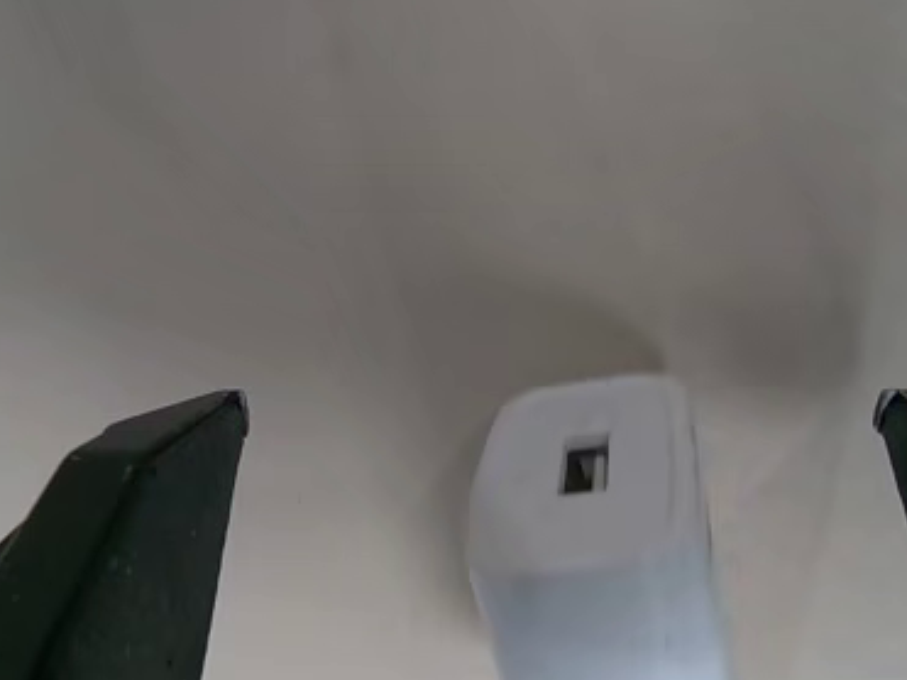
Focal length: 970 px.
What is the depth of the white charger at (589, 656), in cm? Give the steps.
True size ≈ 2.4 cm
Endpoints: (500, 671), (724, 634)
Apparent size = √((724 - 500)² + (671 - 634)²) = 227 px
Depth = focal length · true size / apparent size = 970 · 2.4 / 227 = 10.3 cm
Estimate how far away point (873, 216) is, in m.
0.11
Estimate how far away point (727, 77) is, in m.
0.10
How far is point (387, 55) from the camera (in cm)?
10.9
